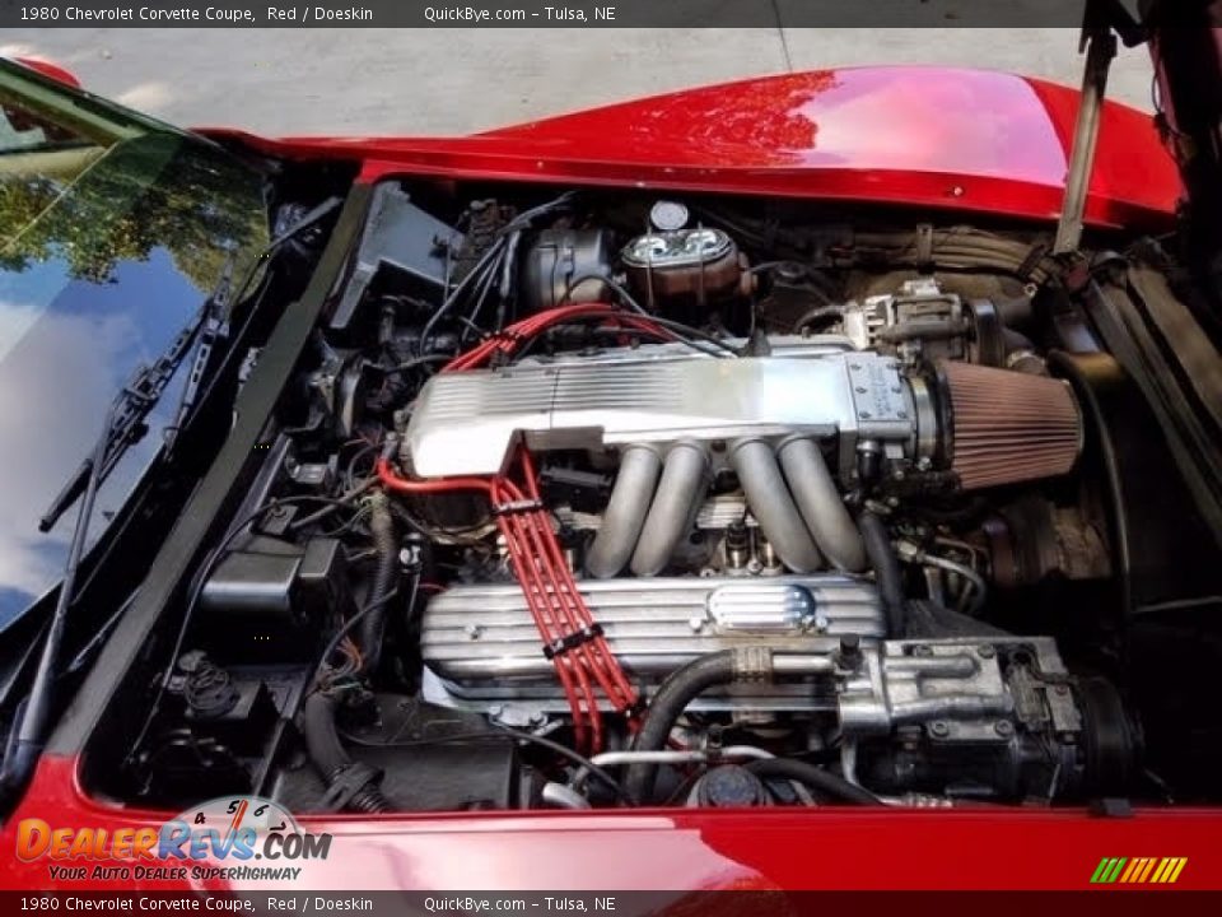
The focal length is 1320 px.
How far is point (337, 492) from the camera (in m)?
1.580
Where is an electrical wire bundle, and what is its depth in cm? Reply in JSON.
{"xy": [541, 540], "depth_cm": 151.4}
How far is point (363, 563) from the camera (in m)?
1.522
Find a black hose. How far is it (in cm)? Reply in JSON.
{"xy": [379, 581], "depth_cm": 149.0}
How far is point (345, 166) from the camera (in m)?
2.023
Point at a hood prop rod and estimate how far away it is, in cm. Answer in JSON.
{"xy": [1083, 135], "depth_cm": 160.2}
